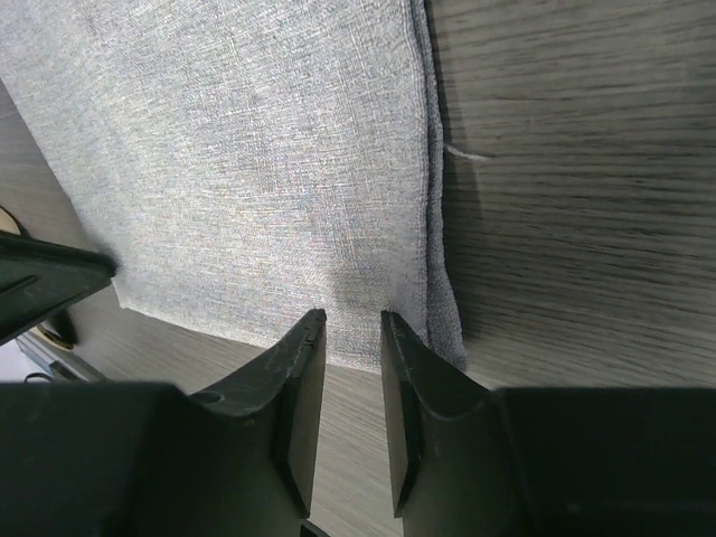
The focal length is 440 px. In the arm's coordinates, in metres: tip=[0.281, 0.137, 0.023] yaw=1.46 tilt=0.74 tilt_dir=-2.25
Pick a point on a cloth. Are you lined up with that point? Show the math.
Cloth: at (244, 148)
Spot straight below the gripper: (365, 310)
Offset right in the image ~ -0.054 m
Offset up in the image ~ 0.049 m
Image right, in the arm's axes = (cos(yaw), sin(yaw)) = (cos(1.46), sin(1.46)) = (0.111, 0.994)
Image up, in the arm's axes = (-sin(yaw), cos(yaw)) = (-0.994, 0.111)
Move = offset right * image right + offset up * image up = -0.054 * (0.111, 0.994) + 0.049 * (-0.994, 0.111) = (-0.055, -0.048) m
Target = tip + move = (0.281, 0.137) + (-0.055, -0.048) = (0.226, 0.089) m
Distance to move = sqrt((-0.055)**2 + (-0.048)**2) = 0.073 m
Lined up (within 0.02 m)? 0.073 >= 0.02, so no
